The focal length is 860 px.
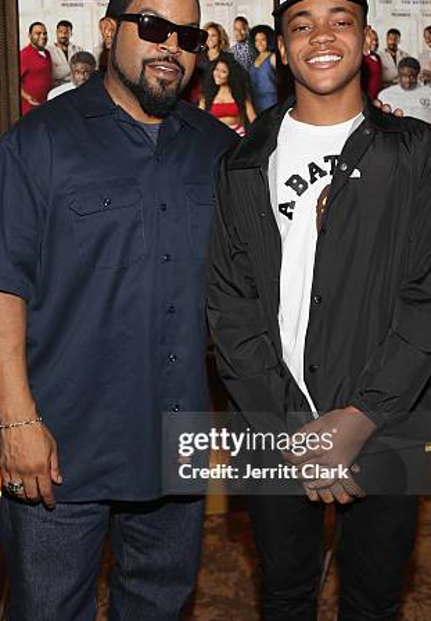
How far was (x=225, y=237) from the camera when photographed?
2022 millimetres

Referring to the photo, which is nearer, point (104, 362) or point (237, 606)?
point (104, 362)

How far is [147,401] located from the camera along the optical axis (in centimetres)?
203

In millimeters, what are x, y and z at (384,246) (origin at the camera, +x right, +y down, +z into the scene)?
(380, -145, 1943)

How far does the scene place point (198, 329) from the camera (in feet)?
6.82

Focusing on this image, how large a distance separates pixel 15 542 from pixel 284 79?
6.70ft

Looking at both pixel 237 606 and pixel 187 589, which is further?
pixel 237 606

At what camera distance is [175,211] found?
2.03 metres

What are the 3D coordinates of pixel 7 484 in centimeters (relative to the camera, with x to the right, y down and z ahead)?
(-47, 40, 197)

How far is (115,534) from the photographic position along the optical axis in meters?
2.26

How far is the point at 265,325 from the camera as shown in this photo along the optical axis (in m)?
2.03

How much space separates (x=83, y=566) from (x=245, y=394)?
1.83 feet

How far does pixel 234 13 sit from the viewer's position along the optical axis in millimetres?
3097

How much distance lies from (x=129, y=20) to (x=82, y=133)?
0.92 feet

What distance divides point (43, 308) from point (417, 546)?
215 centimetres

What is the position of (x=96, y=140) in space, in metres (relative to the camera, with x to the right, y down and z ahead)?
(-0.27, -0.39, 1.99)

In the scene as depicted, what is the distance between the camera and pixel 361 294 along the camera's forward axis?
1.94 meters

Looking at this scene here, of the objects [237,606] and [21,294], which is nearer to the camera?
[21,294]

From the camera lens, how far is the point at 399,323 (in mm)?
1956

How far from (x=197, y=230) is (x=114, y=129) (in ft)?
1.00

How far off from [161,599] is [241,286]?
0.85m
